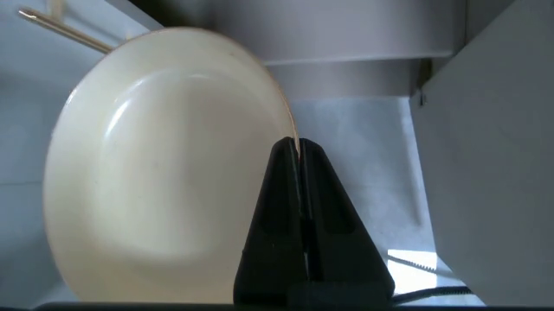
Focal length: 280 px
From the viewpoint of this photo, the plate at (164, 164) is one hundred eighty millimetres away.
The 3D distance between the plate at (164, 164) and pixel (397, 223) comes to eight hundred eleven millimetres.
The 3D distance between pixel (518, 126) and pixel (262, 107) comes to two hundred thirty-nine millimetres.
